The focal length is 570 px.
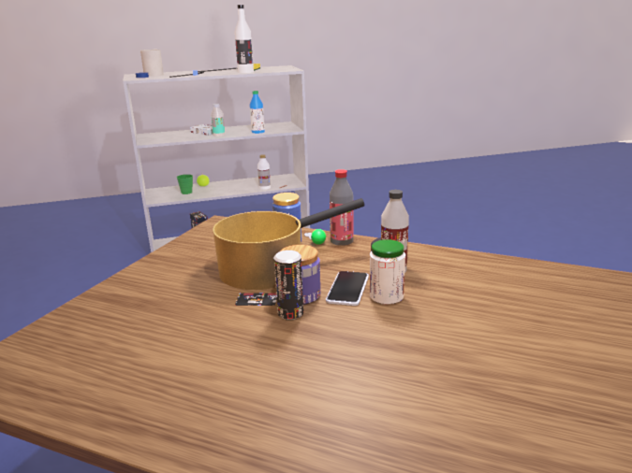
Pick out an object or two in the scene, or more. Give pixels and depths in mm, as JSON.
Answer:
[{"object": "card", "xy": [256, 299], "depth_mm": 1221}, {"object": "bottle", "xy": [345, 220], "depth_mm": 1455}, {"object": "pot", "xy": [258, 257], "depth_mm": 1232}, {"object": "can", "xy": [288, 284], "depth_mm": 1102}]

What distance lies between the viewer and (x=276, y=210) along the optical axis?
1.443 m

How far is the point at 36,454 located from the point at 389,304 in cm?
121.1

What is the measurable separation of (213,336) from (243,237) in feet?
1.227

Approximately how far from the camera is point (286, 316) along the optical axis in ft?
3.708

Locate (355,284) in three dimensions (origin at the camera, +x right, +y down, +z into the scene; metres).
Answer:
(0.087, 0.107, 1.255)

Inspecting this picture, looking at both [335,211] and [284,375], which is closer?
[284,375]

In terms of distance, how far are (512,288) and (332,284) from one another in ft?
1.296

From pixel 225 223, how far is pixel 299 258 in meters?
0.331

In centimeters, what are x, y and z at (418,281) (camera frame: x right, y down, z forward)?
(23.3, 10.3, 127.6)

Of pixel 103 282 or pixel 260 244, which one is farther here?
pixel 103 282

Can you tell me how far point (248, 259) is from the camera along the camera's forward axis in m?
1.234

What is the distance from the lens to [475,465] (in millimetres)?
763

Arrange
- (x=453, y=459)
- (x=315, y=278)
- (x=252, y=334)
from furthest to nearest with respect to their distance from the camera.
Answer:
(x=315, y=278) → (x=252, y=334) → (x=453, y=459)

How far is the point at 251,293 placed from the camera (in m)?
1.246

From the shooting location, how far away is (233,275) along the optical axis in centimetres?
126.5

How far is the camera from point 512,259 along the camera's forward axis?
1.370 m

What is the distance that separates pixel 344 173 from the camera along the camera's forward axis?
142.4cm
